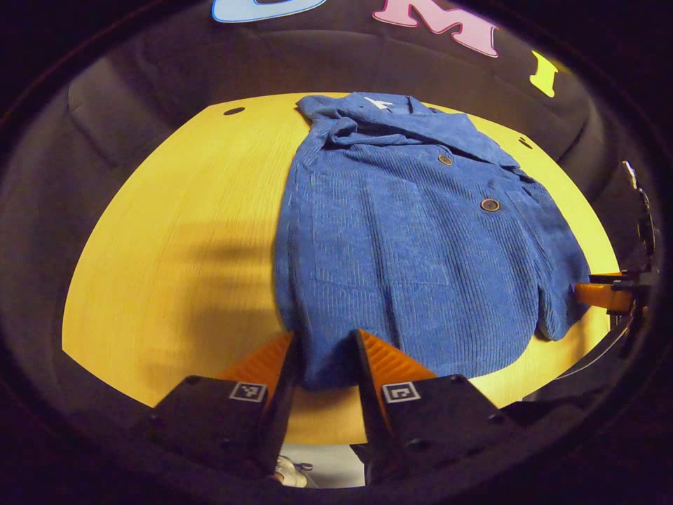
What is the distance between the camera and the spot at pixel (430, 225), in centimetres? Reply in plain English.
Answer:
That's 19.3 centimeters.
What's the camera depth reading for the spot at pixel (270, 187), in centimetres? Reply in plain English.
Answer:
Maybe 22.0 centimeters.
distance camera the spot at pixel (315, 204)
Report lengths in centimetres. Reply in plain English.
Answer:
Its depth is about 19.9 centimeters.
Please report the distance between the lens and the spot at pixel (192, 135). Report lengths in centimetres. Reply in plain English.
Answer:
Close to 31.0 centimeters.
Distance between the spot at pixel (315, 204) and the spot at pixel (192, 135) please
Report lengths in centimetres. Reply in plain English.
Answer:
Somewhere around 35.0 centimeters.
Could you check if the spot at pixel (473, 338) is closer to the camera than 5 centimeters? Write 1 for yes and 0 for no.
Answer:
0
